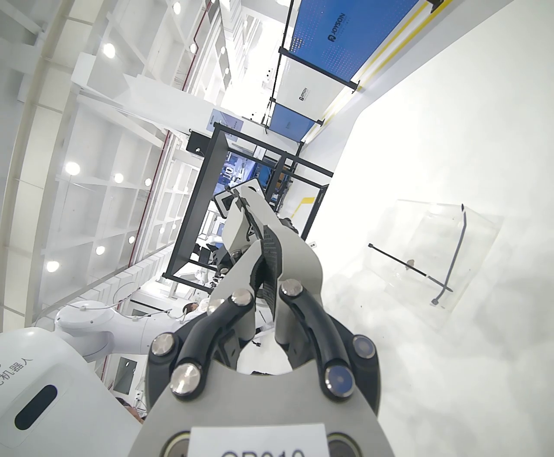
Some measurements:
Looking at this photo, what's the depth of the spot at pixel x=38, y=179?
2.22 metres

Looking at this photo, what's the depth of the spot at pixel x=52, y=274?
3.05 metres

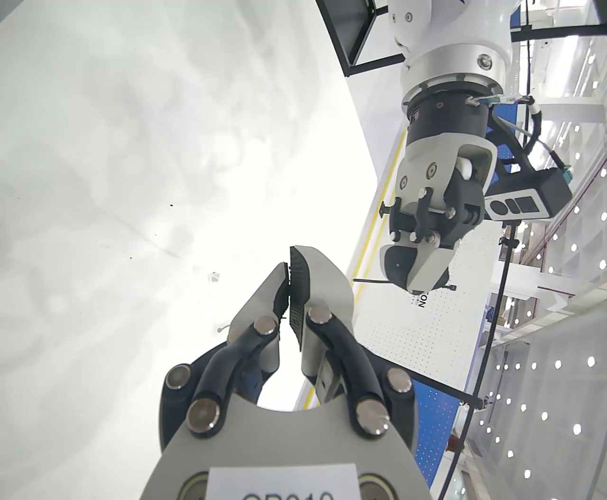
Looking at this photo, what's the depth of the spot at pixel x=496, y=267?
1.59 metres

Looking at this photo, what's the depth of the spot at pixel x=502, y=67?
0.15 metres

